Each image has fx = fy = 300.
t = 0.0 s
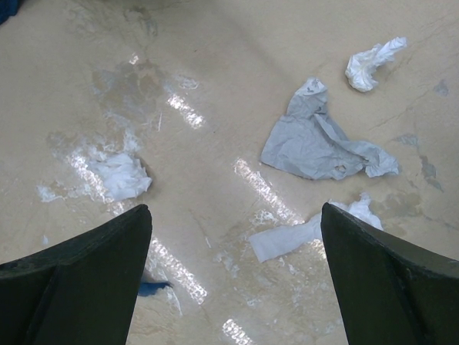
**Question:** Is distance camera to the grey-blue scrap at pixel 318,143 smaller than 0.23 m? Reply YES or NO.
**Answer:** NO

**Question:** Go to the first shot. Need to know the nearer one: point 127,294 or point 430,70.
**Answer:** point 127,294

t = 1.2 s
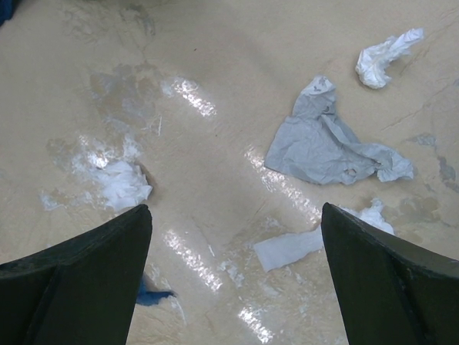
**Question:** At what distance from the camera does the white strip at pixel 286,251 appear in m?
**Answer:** 0.285 m

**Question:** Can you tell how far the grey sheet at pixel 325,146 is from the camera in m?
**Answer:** 0.290 m

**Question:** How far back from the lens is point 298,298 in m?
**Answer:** 0.289 m

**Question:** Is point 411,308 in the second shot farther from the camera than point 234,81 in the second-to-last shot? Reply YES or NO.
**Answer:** NO

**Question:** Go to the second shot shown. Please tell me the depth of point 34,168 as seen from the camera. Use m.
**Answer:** 0.320 m

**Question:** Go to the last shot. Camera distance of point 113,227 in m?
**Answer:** 0.111 m

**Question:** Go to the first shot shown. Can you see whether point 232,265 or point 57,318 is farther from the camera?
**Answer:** point 232,265

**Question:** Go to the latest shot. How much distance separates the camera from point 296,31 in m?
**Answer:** 0.309 m

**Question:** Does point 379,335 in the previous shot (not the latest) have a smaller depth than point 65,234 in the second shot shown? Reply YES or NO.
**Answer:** YES

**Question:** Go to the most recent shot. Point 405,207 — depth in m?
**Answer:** 0.288 m

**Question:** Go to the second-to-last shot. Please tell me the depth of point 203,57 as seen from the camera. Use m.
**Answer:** 0.332 m

